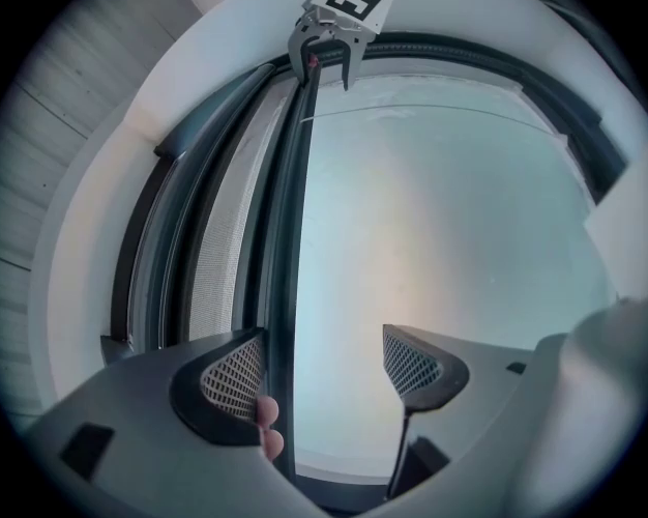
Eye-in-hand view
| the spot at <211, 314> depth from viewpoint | 16.6cm |
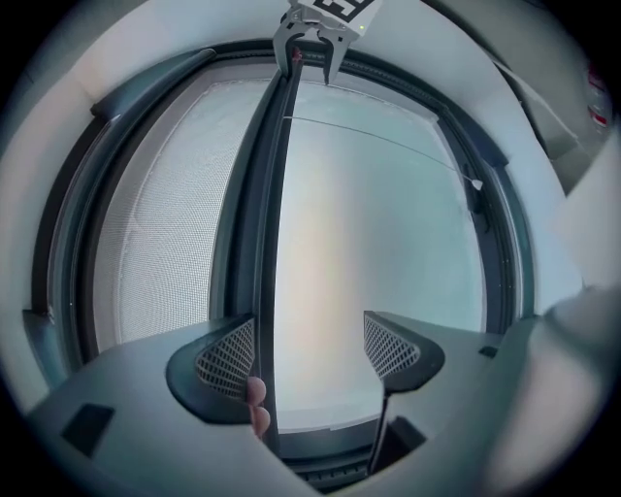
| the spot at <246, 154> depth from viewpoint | 11.1cm |
